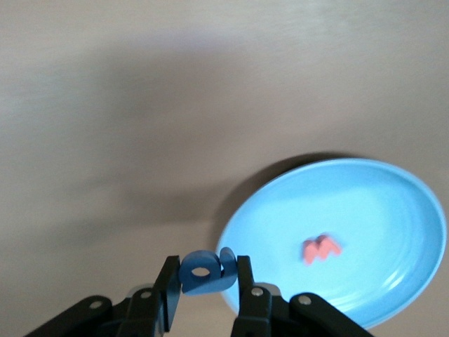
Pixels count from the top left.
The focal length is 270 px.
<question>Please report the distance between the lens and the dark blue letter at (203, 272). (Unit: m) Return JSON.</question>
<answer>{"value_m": 0.158}</answer>
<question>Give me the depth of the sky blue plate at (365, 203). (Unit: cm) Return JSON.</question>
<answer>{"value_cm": 23.4}</answer>
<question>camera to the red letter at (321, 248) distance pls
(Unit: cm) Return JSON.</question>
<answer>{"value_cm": 24.7}</answer>
